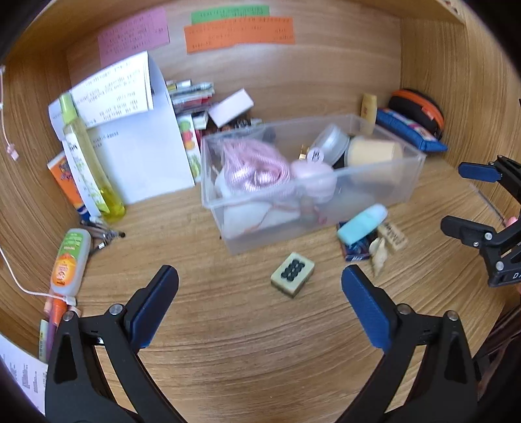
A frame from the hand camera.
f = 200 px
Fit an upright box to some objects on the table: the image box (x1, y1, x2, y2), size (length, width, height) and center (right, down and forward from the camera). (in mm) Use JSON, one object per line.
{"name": "wooden domino", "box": [271, 252, 315, 298], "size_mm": [35, 26, 17], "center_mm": [29, 57, 167]}

